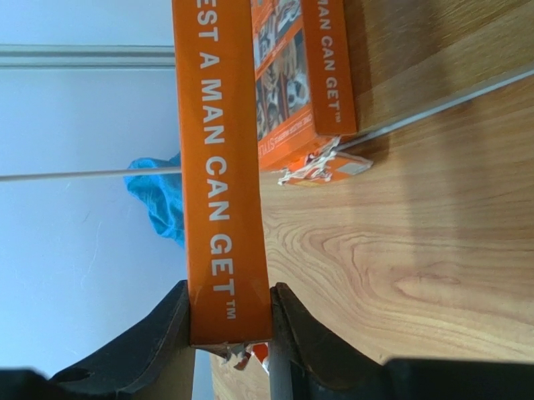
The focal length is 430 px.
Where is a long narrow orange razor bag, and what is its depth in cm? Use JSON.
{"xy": [225, 243], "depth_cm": 12.3}
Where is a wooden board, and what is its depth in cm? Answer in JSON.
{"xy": [475, 254], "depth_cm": 18.0}
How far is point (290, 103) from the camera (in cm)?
24.6
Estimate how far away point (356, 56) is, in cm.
22.9
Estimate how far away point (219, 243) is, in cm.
12.3
